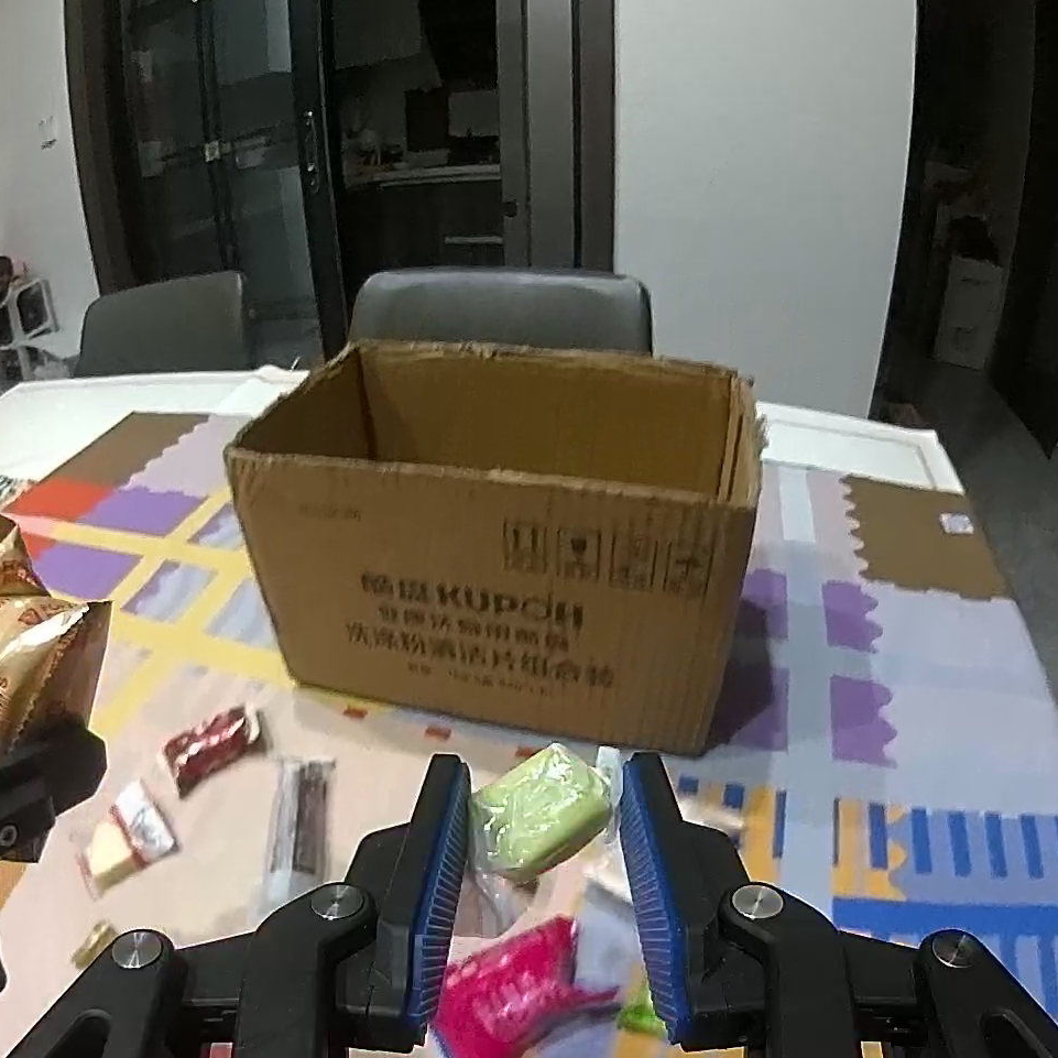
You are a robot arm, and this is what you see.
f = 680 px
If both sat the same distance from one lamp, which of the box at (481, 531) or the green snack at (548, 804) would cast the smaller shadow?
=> the green snack
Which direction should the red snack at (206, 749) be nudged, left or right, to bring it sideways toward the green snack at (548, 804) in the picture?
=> right
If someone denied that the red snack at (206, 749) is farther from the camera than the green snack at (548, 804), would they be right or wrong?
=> wrong
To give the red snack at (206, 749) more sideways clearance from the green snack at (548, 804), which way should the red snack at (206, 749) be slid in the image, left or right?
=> left
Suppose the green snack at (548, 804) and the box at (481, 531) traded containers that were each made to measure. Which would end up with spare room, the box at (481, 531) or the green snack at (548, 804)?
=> the green snack
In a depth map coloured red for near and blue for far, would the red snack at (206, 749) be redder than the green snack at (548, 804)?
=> no
